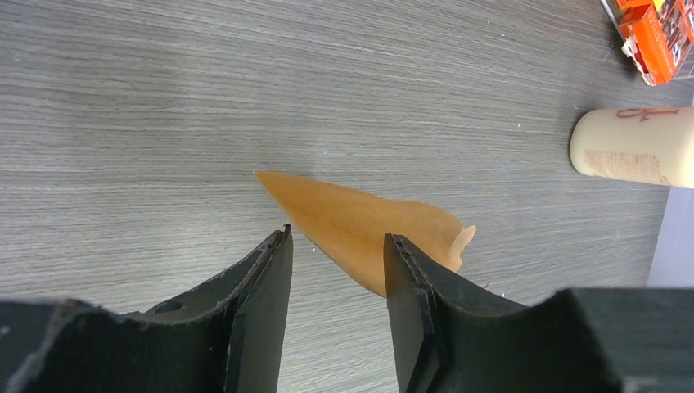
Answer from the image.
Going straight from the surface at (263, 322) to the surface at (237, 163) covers 171 mm.
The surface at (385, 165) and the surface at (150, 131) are 177 mm apart.
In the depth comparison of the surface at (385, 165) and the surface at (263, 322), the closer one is the surface at (263, 322).
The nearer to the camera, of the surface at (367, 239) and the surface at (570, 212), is the surface at (367, 239).
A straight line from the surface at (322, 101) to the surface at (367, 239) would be 133 mm long.
